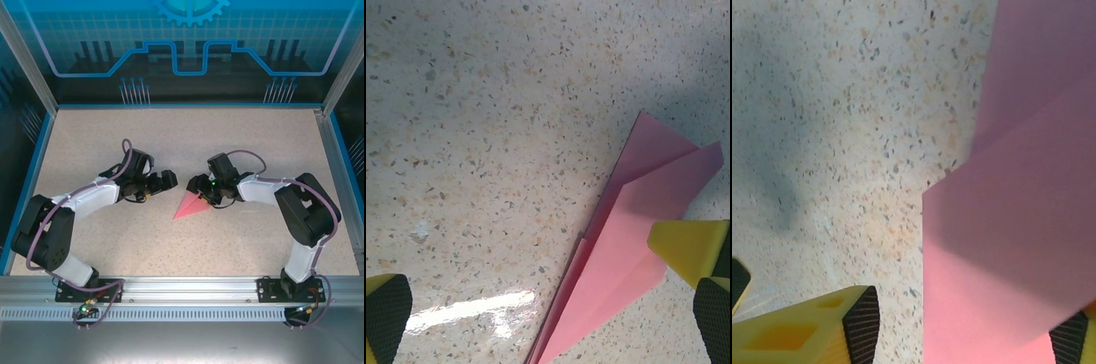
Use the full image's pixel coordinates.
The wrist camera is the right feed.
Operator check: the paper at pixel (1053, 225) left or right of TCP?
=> right
